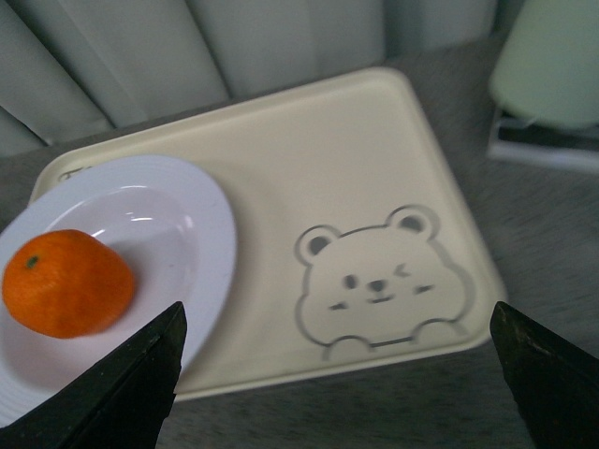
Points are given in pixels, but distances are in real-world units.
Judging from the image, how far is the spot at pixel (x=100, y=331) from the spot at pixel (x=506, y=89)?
32.2 cm
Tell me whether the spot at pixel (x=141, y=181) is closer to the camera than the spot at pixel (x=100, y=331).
No
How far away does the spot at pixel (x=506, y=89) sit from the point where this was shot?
23.6 cm
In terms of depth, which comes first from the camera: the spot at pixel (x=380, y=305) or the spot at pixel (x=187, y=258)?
The spot at pixel (x=380, y=305)
